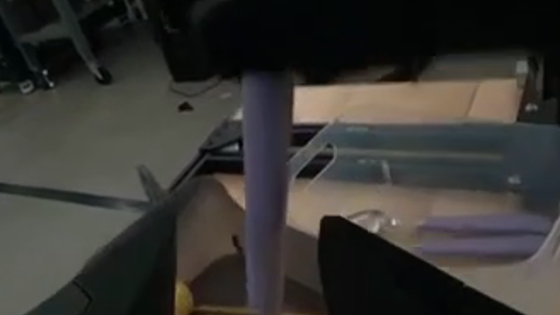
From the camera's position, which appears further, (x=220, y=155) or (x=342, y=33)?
(x=220, y=155)

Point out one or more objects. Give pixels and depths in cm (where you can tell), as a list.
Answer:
- tray [477,230]: 44.0 cm
- pale lavender handle [264,179]

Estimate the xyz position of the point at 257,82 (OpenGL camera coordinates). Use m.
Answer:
(-0.004, 0.012, -0.092)

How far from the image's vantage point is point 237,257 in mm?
485

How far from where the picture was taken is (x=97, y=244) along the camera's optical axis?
206.8cm

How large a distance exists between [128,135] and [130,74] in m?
0.89

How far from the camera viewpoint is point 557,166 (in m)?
0.44

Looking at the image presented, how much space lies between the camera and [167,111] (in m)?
2.90

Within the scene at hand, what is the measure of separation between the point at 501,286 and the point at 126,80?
328.5 cm

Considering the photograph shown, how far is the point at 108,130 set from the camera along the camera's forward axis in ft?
9.51

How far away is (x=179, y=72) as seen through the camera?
3.16 metres

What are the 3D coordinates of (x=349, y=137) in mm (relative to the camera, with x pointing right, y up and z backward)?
(67, 21, -565)

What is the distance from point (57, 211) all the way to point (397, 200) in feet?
7.08

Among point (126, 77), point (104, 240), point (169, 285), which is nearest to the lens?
point (169, 285)

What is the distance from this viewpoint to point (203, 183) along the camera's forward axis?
469 millimetres

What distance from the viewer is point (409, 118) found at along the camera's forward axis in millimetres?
597

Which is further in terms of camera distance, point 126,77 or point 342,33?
point 126,77

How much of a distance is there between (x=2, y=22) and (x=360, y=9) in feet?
13.54
